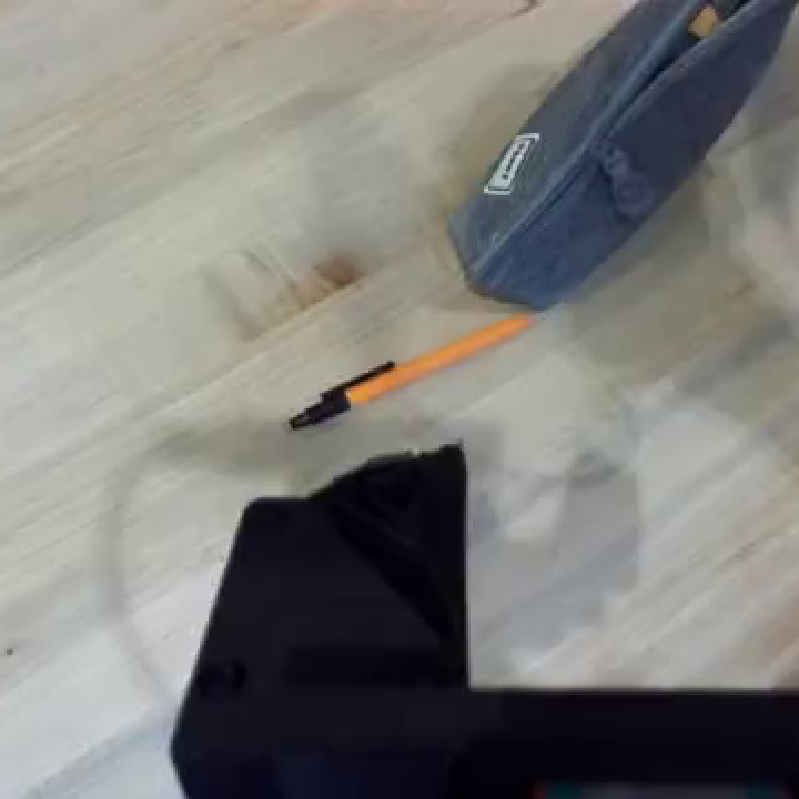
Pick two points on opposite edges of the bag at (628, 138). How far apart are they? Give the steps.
Actual size ≈ 8.0 cm
Edges: (563, 78), (677, 184)
Size in the image = sqrt((677 - 563)^2 + (184 - 78)^2) = 156 px
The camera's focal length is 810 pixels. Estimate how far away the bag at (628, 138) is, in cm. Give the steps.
Distance = focal length * actual size / size in the image = 810 * 8.0 / 156 = 41.5 cm
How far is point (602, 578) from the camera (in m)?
0.458
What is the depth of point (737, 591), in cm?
47.2
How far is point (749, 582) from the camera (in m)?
0.474
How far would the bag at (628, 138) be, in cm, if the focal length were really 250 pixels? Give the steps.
Distance = focal length * actual size / size in the image = 250 * 8.0 / 156 = 12.8 cm
